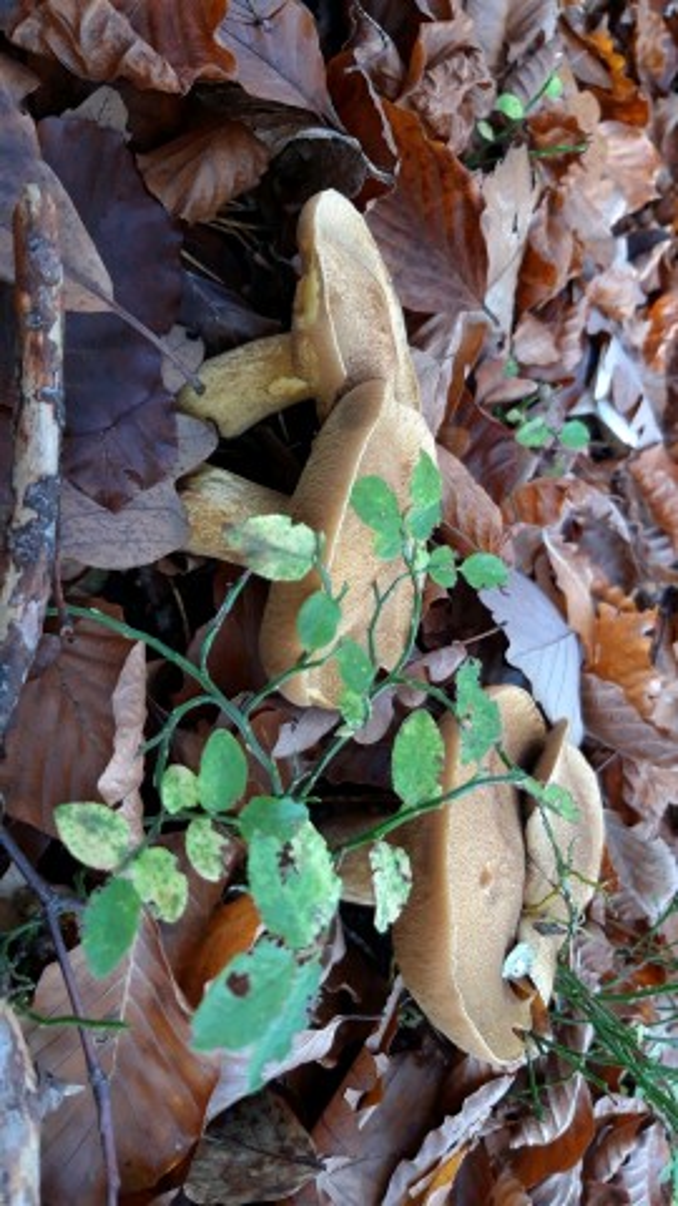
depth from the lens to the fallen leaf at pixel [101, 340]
That's 0.393 m.
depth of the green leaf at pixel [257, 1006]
That's 0.306 m.
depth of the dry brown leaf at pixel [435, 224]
That's 0.472 m.
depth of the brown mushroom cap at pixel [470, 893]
That's 0.411 m.
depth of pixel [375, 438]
That's 0.389 m.
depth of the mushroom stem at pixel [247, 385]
That's 0.416 m.
